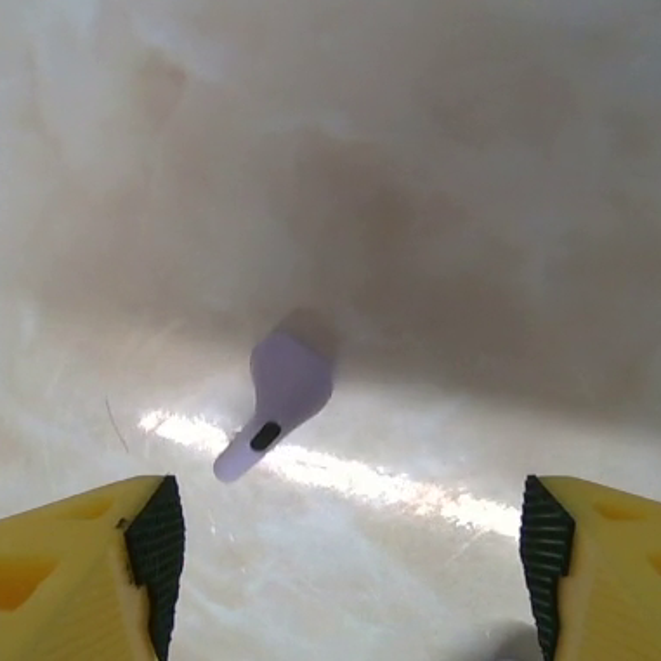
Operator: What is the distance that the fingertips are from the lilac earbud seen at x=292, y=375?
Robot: around 4.0 centimetres
